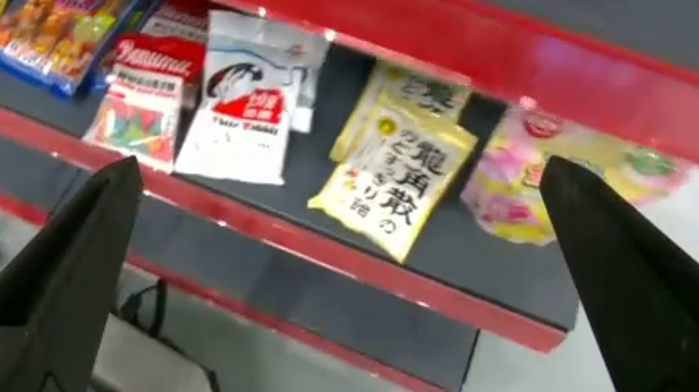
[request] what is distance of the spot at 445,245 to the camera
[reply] Estimated at 0.635 meters.
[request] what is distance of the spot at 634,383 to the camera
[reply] Estimated at 0.097 meters.
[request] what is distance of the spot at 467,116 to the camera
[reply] Estimated at 0.697 meters.
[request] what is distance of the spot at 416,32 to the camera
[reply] Estimated at 0.251 meters.
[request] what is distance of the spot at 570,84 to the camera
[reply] Estimated at 0.248 meters.
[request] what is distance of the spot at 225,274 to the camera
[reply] Estimated at 1.009 meters.
